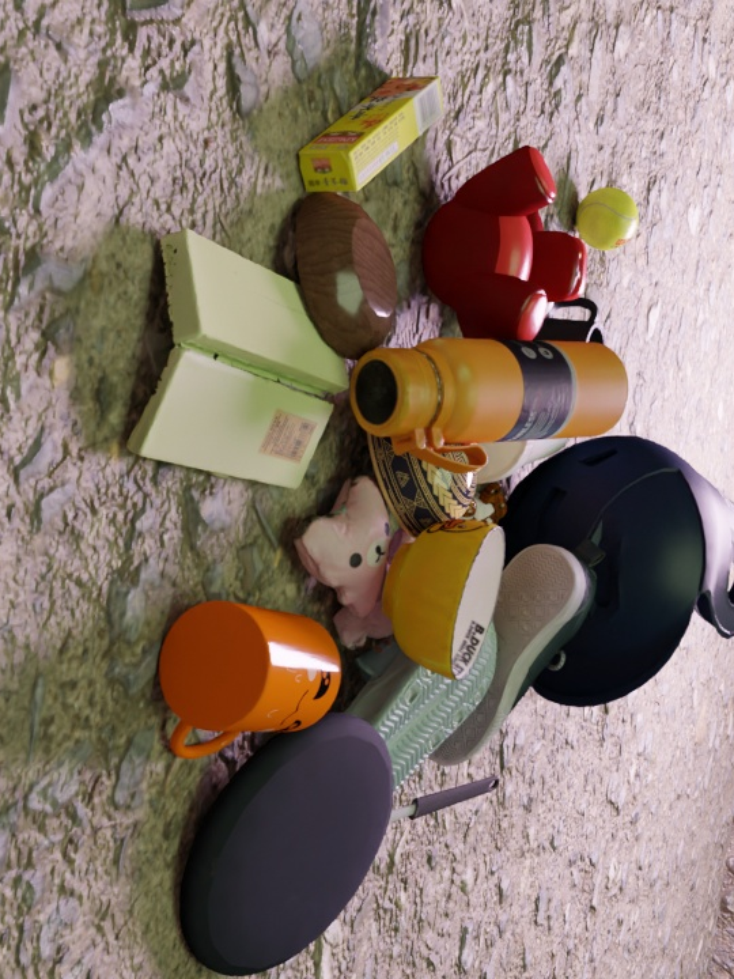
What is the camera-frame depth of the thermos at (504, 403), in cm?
90.9
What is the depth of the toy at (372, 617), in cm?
97.8
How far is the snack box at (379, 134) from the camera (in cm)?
86.6
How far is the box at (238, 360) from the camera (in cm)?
77.3
